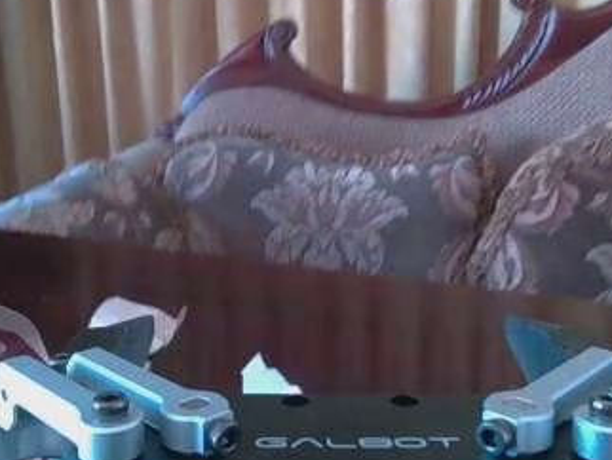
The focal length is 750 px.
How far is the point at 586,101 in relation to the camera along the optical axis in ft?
4.932

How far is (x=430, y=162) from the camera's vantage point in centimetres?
150.3

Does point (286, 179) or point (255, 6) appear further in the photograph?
point (255, 6)

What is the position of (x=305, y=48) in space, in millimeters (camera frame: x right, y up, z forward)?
(-3, 562, 2259)

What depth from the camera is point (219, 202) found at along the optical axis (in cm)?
157.1

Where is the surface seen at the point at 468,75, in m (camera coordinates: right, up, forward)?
(0.475, 0.455, 2.150)

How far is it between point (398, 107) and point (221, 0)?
0.924m

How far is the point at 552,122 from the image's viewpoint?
154.1 centimetres

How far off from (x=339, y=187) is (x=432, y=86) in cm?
79.8

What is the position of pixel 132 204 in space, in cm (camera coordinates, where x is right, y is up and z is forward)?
(-36.6, 5.6, 156.8)

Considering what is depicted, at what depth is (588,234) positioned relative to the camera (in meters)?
1.322

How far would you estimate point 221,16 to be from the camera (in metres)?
2.371

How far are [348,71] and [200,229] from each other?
0.895 meters

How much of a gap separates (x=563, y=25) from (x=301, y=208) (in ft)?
2.245

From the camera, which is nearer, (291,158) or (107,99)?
(291,158)

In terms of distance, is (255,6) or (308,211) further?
(255,6)

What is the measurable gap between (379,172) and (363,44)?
32.91 inches

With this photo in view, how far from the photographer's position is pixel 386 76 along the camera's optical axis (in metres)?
2.268

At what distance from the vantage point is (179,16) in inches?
95.32

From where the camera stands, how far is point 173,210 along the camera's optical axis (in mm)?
1615

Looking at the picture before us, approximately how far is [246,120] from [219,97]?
0.130 meters
